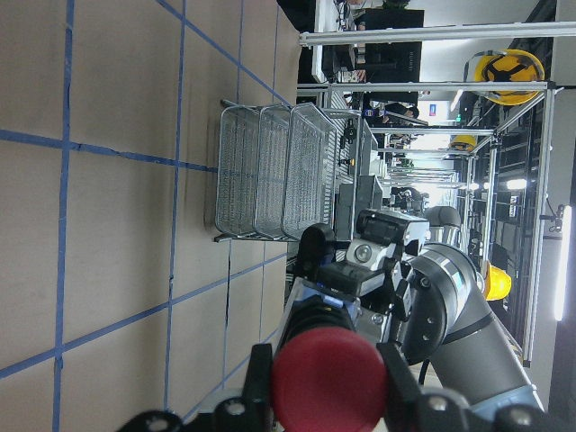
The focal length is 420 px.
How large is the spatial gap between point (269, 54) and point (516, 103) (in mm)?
1256

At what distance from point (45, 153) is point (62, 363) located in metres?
0.248

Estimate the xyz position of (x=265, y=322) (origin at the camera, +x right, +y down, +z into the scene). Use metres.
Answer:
(-0.073, 0.312, 1.241)

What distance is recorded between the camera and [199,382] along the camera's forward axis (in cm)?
85.1

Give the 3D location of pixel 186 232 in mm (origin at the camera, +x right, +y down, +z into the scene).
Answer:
(-188, 27, 757)

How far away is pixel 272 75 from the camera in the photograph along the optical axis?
1.129 metres

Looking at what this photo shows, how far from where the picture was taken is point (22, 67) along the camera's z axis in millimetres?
417

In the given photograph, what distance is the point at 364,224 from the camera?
0.839ft

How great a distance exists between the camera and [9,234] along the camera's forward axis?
1.371ft

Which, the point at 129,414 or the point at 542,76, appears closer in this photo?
the point at 129,414

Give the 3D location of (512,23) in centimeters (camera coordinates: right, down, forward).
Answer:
(60.5, -52.9, 113.3)

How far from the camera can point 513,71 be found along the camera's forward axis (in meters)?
1.797

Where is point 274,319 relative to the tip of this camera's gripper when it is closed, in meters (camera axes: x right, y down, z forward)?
(-0.062, 0.263, 1.158)

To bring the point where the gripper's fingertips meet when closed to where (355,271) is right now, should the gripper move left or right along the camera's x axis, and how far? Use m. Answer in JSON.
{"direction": "right", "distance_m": 0.024}

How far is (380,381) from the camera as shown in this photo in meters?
0.126

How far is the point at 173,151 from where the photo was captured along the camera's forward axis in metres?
0.694

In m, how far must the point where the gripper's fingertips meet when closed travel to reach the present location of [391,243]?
0.109

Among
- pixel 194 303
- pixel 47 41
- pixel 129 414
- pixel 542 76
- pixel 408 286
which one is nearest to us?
pixel 408 286

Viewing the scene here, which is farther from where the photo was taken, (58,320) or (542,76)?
(542,76)

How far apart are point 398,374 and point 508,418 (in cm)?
3.4

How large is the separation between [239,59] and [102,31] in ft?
1.433

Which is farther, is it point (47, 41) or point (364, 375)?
point (47, 41)

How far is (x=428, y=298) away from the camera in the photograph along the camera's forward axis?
0.893 feet

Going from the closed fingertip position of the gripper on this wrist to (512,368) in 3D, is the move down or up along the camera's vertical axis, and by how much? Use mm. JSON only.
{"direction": "down", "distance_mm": 79}

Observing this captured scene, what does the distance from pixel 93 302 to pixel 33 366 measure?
10.2 centimetres

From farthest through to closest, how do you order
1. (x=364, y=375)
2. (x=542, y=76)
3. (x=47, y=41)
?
(x=542, y=76), (x=47, y=41), (x=364, y=375)

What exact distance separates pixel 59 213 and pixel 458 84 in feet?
5.385
